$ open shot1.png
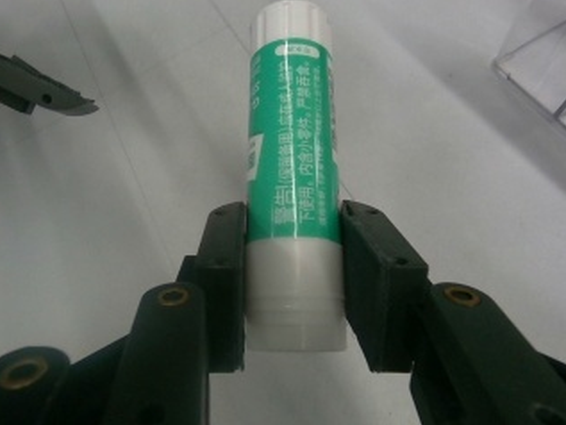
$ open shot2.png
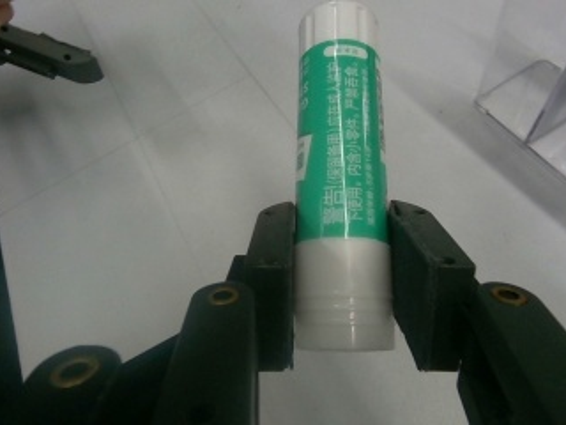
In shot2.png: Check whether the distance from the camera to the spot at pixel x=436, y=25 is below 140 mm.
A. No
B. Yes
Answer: A
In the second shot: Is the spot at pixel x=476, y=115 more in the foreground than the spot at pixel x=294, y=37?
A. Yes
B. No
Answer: A
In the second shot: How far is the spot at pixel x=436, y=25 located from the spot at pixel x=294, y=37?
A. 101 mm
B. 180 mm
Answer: A
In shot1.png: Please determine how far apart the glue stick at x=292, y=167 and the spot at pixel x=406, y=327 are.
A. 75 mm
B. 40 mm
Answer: B
